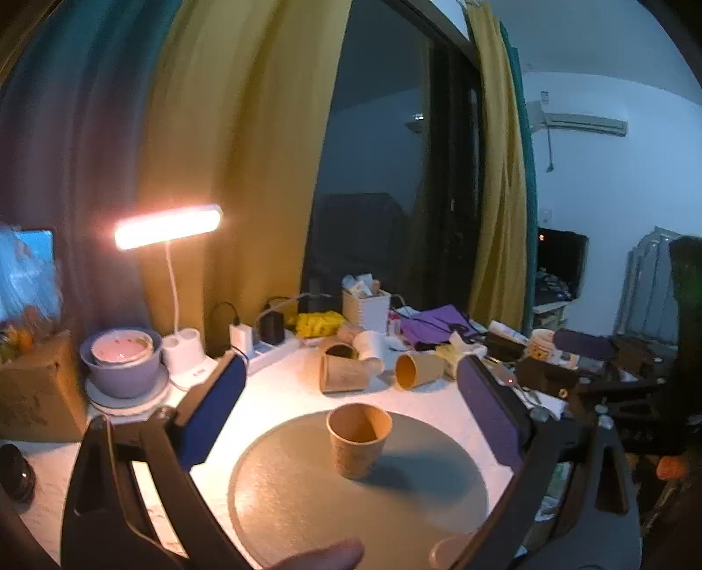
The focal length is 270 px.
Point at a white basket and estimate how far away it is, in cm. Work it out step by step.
Location: (369, 313)
Endpoints: (342, 307), (388, 312)
Size in the image = sqrt((388 - 342)**2 + (312 - 307)**2) = 46 px
Physical size ~ 12.1 cm
Depth = focal length * physical size / size in the image = 270 * 12.1 / 46 = 71.0 cm
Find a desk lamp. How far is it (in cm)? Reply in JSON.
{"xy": [188, 367], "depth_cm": 43.0}
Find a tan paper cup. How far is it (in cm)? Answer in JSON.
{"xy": [359, 428], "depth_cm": 30.7}
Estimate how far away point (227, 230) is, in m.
0.496
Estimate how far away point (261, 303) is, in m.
0.560
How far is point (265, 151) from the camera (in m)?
0.460
